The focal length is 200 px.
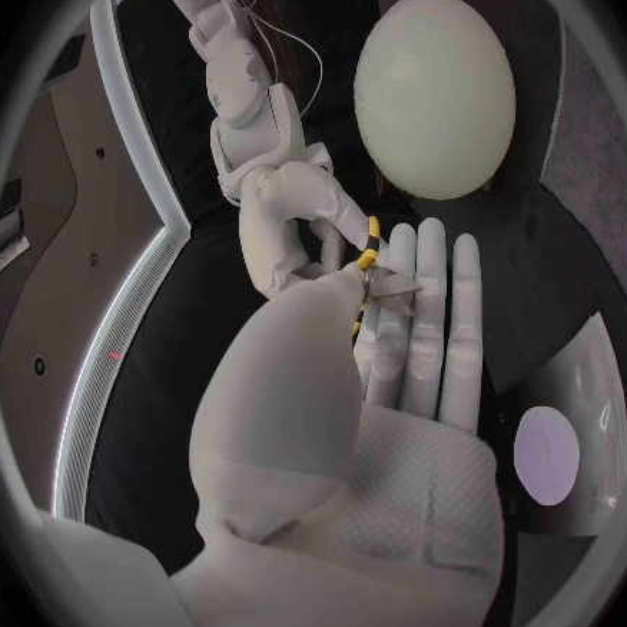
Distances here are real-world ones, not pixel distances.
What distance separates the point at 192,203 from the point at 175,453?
135.9 cm

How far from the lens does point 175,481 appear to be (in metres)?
0.480

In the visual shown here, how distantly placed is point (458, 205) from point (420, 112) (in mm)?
202

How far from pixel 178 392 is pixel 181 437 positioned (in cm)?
15.4

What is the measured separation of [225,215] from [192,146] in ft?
1.540

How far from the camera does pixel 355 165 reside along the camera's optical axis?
3.271 feet

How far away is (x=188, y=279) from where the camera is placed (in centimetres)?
104.2

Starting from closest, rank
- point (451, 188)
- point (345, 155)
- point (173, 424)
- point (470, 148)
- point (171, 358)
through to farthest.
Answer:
point (470, 148) < point (451, 188) < point (173, 424) < point (171, 358) < point (345, 155)

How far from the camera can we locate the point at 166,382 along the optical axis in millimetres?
694

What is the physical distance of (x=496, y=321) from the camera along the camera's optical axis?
0.173 m

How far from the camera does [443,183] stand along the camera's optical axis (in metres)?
0.133

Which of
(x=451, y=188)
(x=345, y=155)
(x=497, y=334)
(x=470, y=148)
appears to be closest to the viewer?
(x=470, y=148)

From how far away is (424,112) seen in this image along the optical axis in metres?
0.099

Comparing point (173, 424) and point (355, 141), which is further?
point (355, 141)

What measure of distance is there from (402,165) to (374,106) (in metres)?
0.047

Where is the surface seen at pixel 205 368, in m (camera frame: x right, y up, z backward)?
(-0.423, -0.174, -0.688)

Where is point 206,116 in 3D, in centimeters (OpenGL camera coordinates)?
(-68.0, 96.2, -86.2)

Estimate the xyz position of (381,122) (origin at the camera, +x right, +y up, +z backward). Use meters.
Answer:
(0.054, 0.125, -0.123)

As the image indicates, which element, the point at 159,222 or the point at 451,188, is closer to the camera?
the point at 451,188

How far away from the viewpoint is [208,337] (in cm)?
76.7

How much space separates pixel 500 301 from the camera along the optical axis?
0.164m

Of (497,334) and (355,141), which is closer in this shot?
(497,334)

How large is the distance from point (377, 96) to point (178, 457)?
0.863 meters
